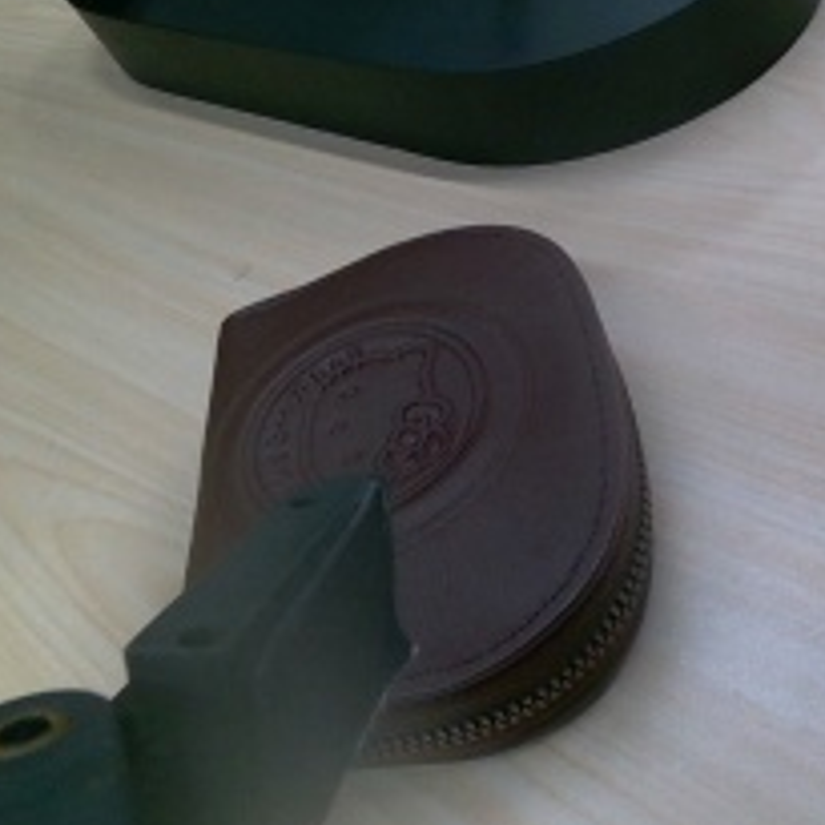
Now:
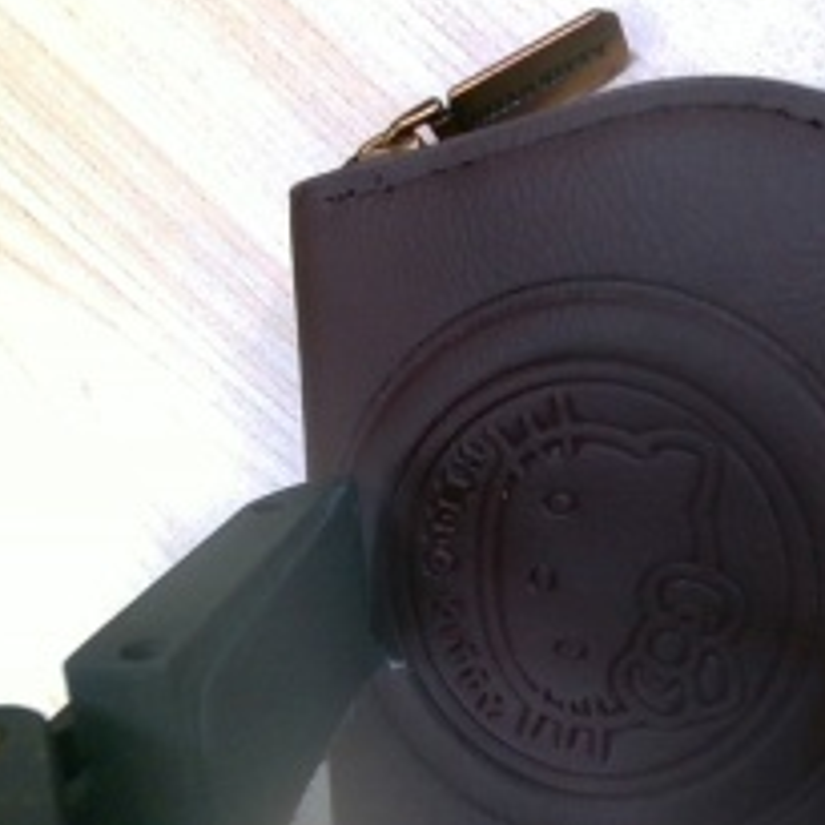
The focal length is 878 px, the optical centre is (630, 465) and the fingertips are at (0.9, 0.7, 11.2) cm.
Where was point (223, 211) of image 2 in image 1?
[177, 409]
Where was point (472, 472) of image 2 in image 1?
[299, 396]
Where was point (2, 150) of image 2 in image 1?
[46, 418]
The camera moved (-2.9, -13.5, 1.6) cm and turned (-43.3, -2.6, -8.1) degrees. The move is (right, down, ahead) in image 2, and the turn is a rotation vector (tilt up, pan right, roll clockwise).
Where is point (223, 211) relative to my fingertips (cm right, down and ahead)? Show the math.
Same point in image 1: (177, 409)
Lens distortion: small
Corrected for the turn = (177, 409) rotated by (43.3, 2.6, 8.1) degrees = (97, -571)
Disparity in y = -571 − 211 = -782 px
Pixels from centre = -571 − 465 = -1036 px
Depth = (focal length × move down − pixels from centre × move ahead) / disparity = (878 × (-13.5) − (-1036) × 1.6) / (-782) = (-11853 − (-1657.6)) / (-782) = -10195.4 / (-782) = 13.0 cm
Right of the camera = (x − centre x) × depth / focal length = (223 − 630) × 13.0 / 878 = -6.0 cm
Down from the camera = (y − centre y) × depth / focal length = (211 − 465) × 13.0 / 878 = -3.8 cm
Offset = (right, down, depth) − fingertips = (-6.0, -3.8, 13.0) − (0.9, 0.7, 11.2) = (-6.9, -4.5, 1.8) cm
Between the fingers? no
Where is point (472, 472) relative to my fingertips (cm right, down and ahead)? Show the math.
Same point in image 1: (299, 396)
Lens distortion: small
Corrected for the turn = (299, 396) rotated by (43.3, 2.6, 8.1) degrees = (273, -572)
Disparity in y = -572 − 472 = -1044 px
Pixels from centre = -572 − 465 = -1037 px
Depth = (focal length × move down − pixels from centre × move ahead) / disparity = (878 × (-13.5) − (-1037) × 1.6) / (-1044) = (-11853 − (-1659.2)) / (-1044) = -10193.8 / (-1044) = 9.8 cm
Right of the camera = (x − centre x) × depth / focal length = (472 − 630) × 9.8 / 878 = -1.8 cm
Down from the camera = (y − centre y) × depth / focal length = (472 − 465) × 9.8 / 878 = 0.1 cm
Offset = (right, down, depth) − fingertips = (-1.8, 0.1, 9.8) − (0.9, 0.7, 11.2) = (-2.7, -0.6, -1.4) cm
Between the fingers? maybe
